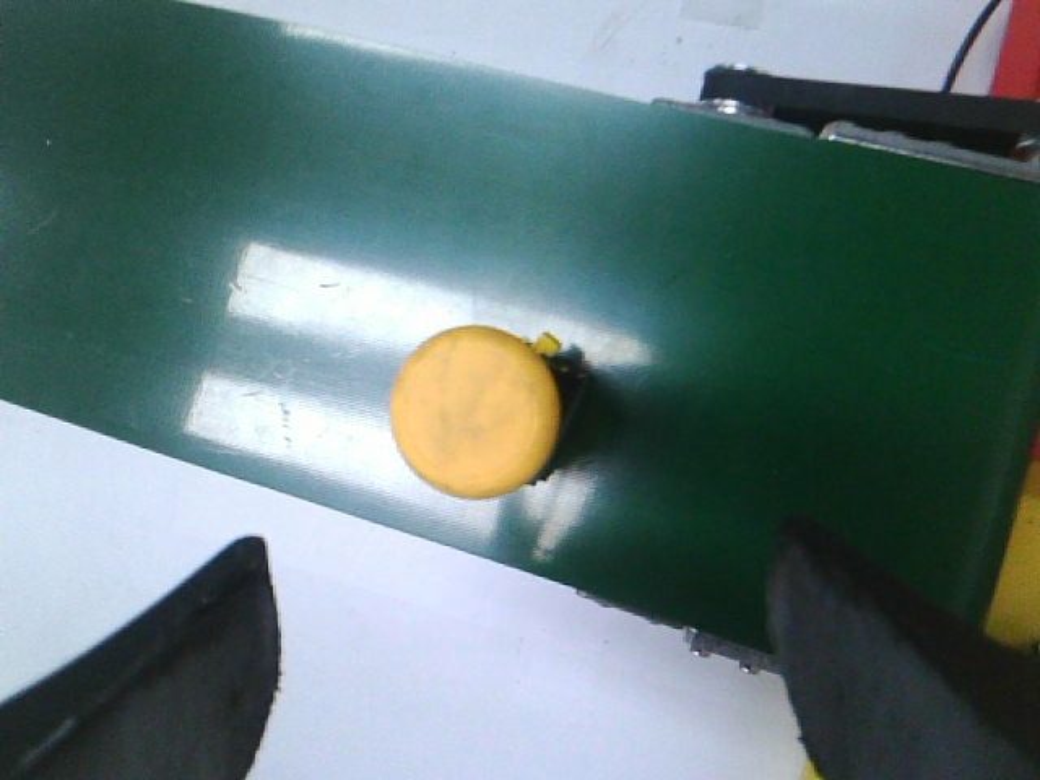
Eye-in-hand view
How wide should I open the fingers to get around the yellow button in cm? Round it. Best guess: 3cm.
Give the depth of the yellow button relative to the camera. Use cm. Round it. It's 16cm away.
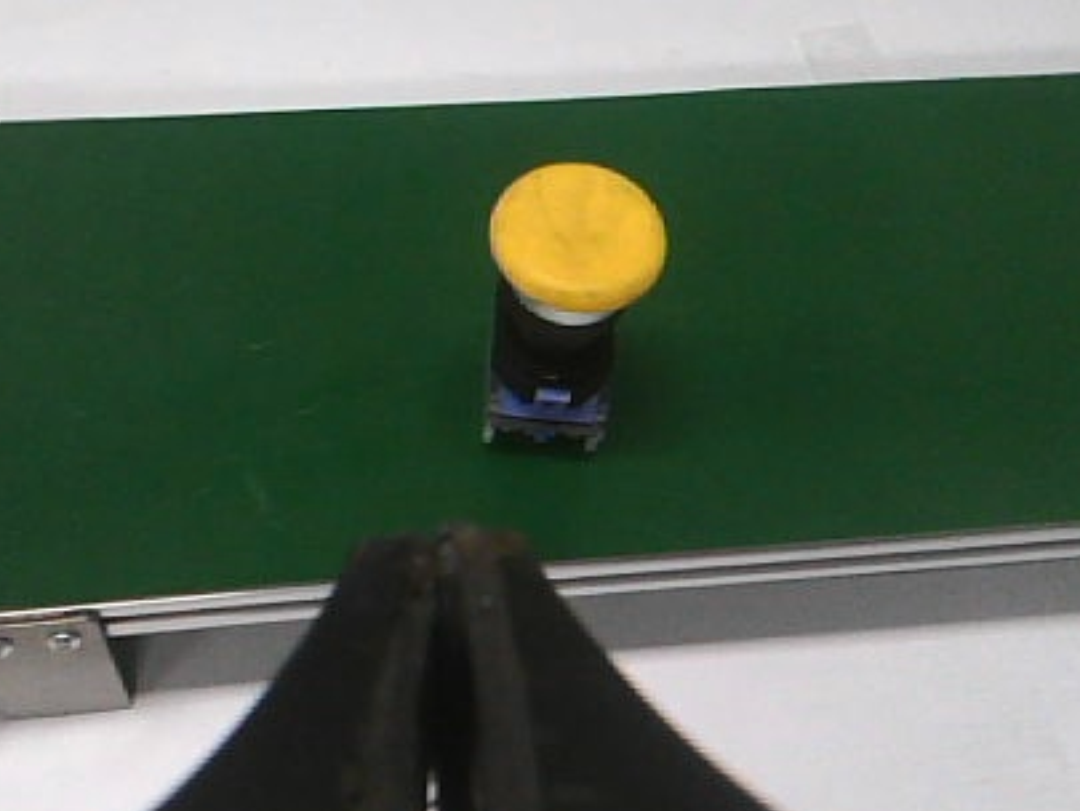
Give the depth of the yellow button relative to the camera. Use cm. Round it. It's 28cm away.
